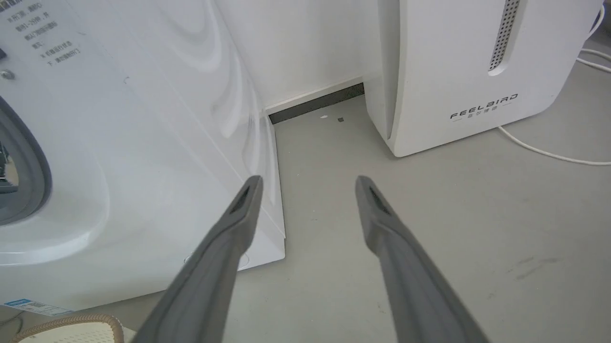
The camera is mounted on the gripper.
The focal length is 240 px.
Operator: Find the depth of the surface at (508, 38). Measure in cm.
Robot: 37.2
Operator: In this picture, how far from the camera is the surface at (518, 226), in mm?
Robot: 410
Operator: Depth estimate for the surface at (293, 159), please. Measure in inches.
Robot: 27.7
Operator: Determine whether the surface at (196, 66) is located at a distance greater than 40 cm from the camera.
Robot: no
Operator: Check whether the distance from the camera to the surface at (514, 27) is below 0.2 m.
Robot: no
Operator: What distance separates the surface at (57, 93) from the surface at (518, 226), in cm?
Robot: 65.2
